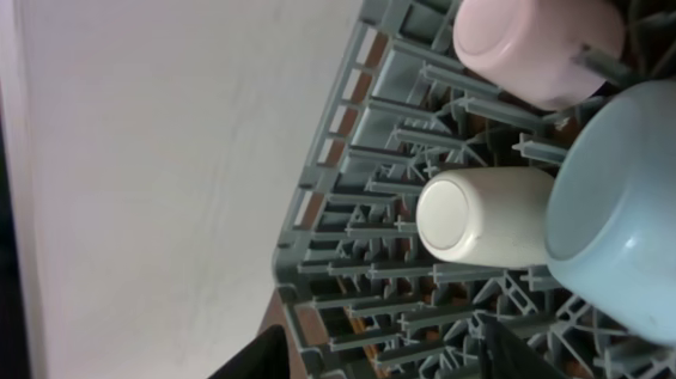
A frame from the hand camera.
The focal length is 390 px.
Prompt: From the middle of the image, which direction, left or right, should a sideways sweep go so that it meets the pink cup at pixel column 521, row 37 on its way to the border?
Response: Right

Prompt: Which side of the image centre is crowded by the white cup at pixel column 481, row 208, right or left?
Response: Right

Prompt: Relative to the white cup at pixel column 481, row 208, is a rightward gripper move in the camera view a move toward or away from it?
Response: Toward

